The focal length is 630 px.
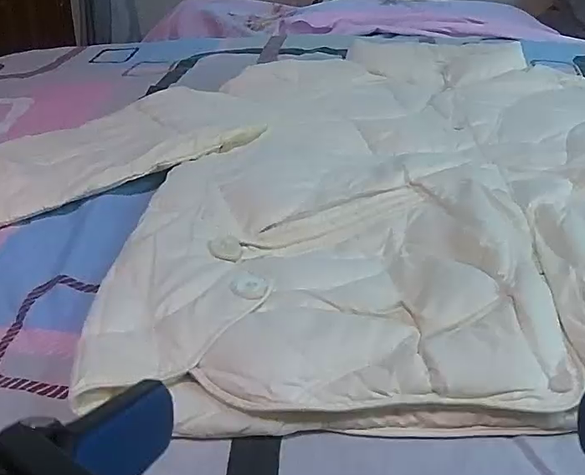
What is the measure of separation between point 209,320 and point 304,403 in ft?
0.31

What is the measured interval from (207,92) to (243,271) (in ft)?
1.34

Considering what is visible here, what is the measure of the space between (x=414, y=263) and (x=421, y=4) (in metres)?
0.95

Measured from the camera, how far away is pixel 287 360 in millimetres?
356

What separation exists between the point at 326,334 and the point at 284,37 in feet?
2.43

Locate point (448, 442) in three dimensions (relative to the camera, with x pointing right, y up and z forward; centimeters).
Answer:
(8.2, -11.1, 31.9)

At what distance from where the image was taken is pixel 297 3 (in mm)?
2201

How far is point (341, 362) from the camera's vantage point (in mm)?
351

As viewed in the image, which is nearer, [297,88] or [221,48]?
[297,88]

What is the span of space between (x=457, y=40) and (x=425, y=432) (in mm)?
842

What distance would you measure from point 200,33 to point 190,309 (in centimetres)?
118.9

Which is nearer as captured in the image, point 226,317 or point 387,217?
point 226,317

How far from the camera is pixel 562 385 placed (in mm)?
319

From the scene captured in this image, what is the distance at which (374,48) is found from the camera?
790 millimetres

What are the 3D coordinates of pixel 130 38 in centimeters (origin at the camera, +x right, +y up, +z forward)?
(-61.5, 72.8, 220.5)

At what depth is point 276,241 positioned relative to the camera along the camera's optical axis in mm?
481

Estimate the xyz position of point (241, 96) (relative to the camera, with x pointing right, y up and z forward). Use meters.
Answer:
(-0.063, 0.167, 0.737)

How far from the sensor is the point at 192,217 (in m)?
0.52

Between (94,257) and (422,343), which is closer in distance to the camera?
(422,343)

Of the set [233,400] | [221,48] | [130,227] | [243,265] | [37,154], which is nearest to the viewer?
[233,400]

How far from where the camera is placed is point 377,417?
0.33m

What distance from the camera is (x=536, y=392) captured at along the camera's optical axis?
0.32m

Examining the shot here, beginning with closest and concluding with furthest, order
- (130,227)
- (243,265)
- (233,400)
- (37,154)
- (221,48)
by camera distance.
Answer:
(233,400), (243,265), (130,227), (37,154), (221,48)
